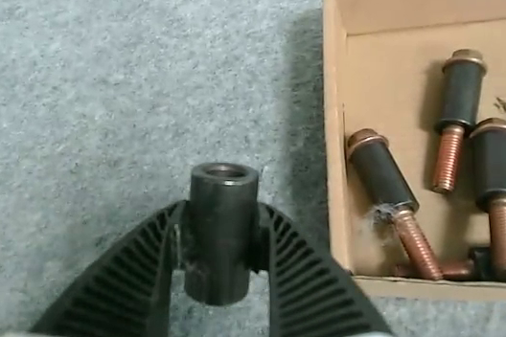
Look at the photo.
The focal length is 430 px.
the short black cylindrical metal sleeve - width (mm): 23
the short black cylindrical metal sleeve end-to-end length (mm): 41
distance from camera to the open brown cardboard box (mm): 183
